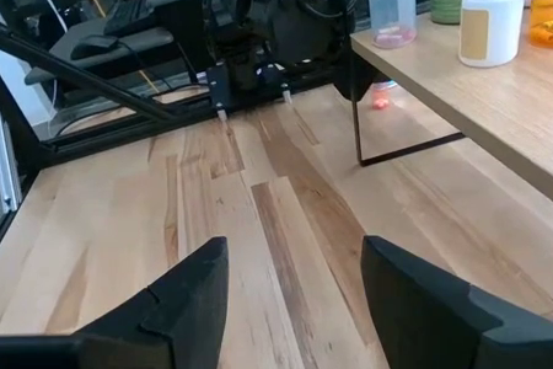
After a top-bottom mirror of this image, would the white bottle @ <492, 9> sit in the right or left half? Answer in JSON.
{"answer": "right"}

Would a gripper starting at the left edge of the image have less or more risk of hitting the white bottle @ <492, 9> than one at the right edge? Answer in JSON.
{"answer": "less"}

